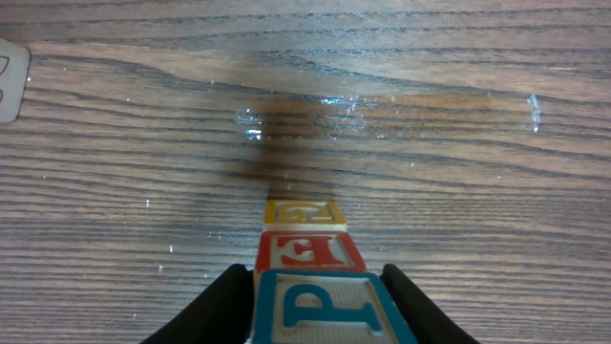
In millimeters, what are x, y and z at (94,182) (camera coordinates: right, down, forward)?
(-90, 4, 130)

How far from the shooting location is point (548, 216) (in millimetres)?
145

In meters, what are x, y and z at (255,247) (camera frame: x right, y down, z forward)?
(-0.023, 0.033, 0.140)

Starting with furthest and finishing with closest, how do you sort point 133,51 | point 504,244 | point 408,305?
point 504,244, point 133,51, point 408,305

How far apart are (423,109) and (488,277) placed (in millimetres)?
89

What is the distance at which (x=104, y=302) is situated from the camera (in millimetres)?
140

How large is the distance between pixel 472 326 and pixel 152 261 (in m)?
0.158

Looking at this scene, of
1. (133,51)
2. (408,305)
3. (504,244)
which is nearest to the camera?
(408,305)

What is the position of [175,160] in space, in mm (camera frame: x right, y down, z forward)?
(-55, -5, 130)

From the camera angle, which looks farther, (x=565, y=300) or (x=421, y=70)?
(x=565, y=300)

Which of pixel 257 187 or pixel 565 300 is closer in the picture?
pixel 257 187

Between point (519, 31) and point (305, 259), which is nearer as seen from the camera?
point (305, 259)

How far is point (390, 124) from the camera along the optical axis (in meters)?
0.133

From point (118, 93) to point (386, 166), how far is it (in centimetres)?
11.5

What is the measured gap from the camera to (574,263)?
0.151 metres

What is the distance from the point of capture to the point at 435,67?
0.129 m

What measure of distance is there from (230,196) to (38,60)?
0.091m

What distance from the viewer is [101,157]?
0.128 metres

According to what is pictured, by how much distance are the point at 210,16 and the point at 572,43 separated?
0.151 m

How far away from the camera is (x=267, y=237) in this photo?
3.97 inches

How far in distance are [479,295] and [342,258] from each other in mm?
104

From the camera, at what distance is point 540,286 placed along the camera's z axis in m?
0.152

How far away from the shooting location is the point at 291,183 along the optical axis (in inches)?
5.32
